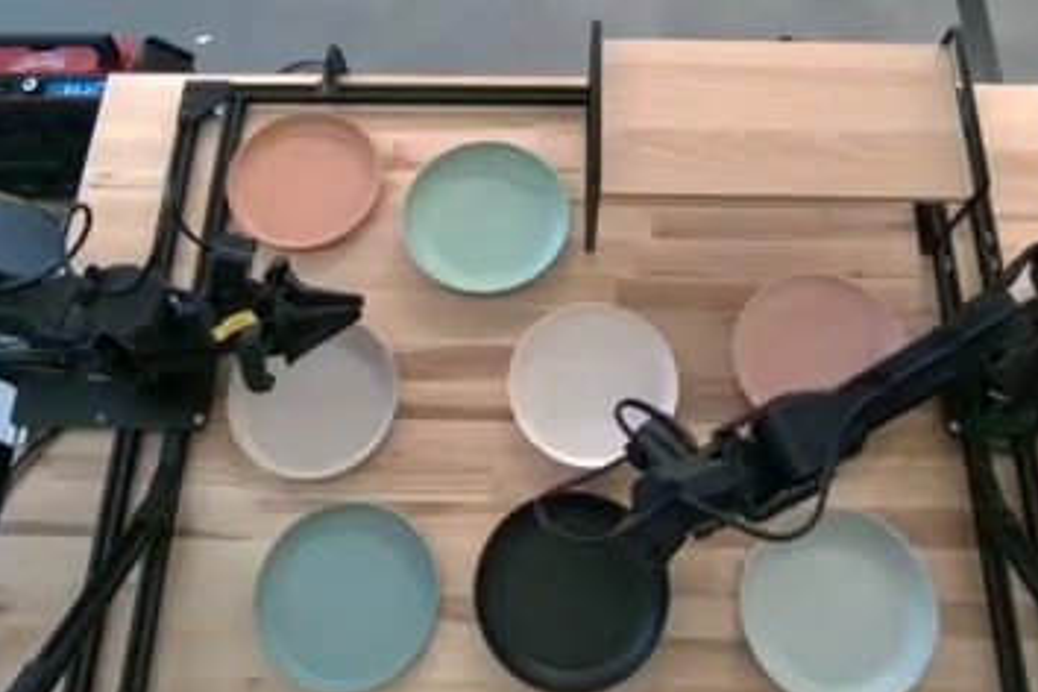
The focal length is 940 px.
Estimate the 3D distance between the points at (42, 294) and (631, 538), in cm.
58.2
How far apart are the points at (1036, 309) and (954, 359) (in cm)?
14.9
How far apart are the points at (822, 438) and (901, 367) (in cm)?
8.3
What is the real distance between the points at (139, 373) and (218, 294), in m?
0.151
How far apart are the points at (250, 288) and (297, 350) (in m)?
0.078
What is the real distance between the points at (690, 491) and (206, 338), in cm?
45.1
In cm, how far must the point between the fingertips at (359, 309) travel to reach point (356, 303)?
1.2
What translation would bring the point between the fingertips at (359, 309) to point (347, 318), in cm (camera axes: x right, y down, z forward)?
-0.7, 0.7, -1.8
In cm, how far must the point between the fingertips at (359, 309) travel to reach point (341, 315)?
2.4
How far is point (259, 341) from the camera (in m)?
0.784
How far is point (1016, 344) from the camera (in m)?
0.649
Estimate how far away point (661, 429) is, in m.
0.875
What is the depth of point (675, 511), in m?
0.742
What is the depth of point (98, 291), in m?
0.781
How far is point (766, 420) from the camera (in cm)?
75.0
